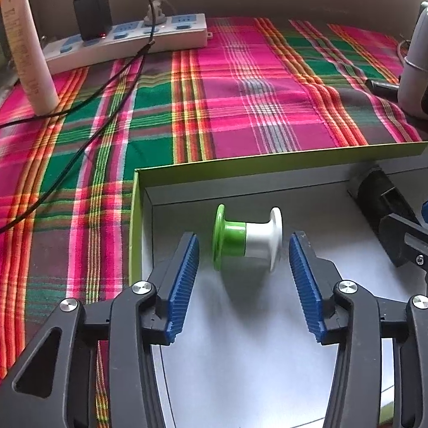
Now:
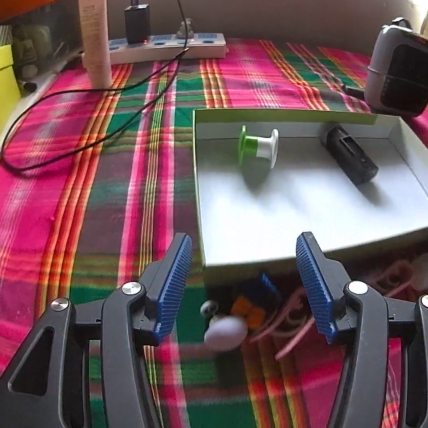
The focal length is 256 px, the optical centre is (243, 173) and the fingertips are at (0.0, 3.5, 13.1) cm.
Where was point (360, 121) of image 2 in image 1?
[404, 153]
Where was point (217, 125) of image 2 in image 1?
[178, 187]
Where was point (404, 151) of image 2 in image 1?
out of view
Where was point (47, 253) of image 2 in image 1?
[1, 369]
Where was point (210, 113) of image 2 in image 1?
[165, 173]
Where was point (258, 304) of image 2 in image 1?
out of view
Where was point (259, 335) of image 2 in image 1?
out of view
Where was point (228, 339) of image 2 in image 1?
out of view
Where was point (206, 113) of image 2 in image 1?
[159, 172]
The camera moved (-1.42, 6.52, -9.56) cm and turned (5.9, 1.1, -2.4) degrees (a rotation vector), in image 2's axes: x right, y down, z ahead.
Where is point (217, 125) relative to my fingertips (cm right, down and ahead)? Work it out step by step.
In image 1: (178, 187)
Lens distortion: small
Corrected for the turn = (178, 187) rotated by (-5.9, -1.1, 2.4) degrees = (171, 211)
Shift in y = 211 - 125 = 86 px
Pixels from centre = 211 - 173 = 38 px
Depth = (focal length × move down - pixels from centre × move ahead) / shift = (256 × 6.52 - 38 × (-9.56)) / 86 = (1669.12 - (-363.28)) / 86 = 2032.4 / 86 = 23.6 cm
Right of the camera = (x - centre x) × depth / focal length = (217 - 243) × 23.6 / 256 = -2.4 cm
Down from the camera = (y - centre y) × depth / focal length = (125 - 173) × 23.6 / 256 = -4.4 cm
Offset = (right, down, depth) - fingertips = (-2.4, -4.4, 23.6) - (0.0, 3.5, 13.1) = (-2.4, -7.9, 10.5) cm
Would closing now pinch that exact spot? no
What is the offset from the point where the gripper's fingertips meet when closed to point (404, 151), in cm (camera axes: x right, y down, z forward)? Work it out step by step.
In image 1: out of view, so can't triangulate
Estimated depth ≈ 25.9 cm
Right of the camera ≈ 19.0 cm
Down from the camera ≈ -2.6 cm
Offset = (right, down, depth) - fingertips = (19.0, -2.6, 25.9) - (0.0, 3.5, 13.1) = (19.0, -6.1, 12.8) cm
Would closing now pinch that exact spot? no
